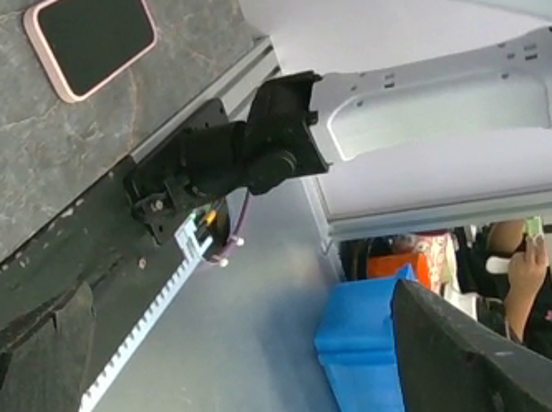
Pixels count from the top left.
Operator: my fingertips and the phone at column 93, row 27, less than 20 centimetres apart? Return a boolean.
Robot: false
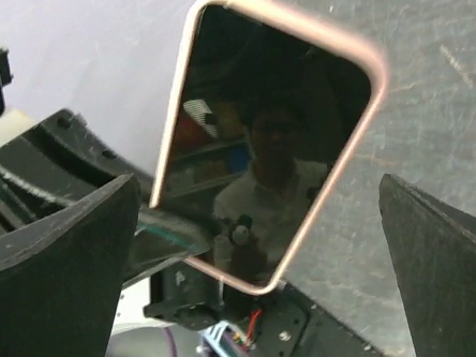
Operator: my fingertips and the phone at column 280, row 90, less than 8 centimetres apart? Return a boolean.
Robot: true
